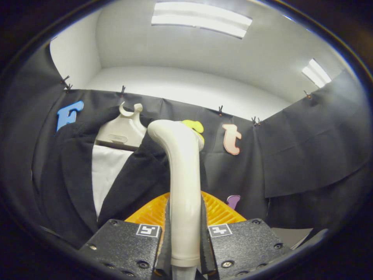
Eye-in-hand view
Operator: What's the depth of the white inner panel at x=106, y=174 in this frame?
[A] 10.6 inches [B] 7.2 inches
Robot: B
Operator: Is it the case that the point at x=200, y=71 is closer to the camera than the point at x=231, y=126?
[A] No [B] Yes
Robot: A
Operator: distance from camera to the point at x=132, y=199?
[A] 6.7 inches [B] 4.4 inches [C] 10.1 inches
Robot: A
Operator: Find the depth of the point at x=213, y=145.
[A] 23.0 inches [B] 34.0 inches [C] 50.1 inches [D] 15.6 inches
Robot: B
Operator: what is distance of the point at x=268, y=99 to the camera
[A] 123.8 inches [B] 61.2 inches
Robot: B
Operator: Is the separation between the point at x=211, y=143 and the camera under 70 inches?
[A] No [B] Yes
Robot: B
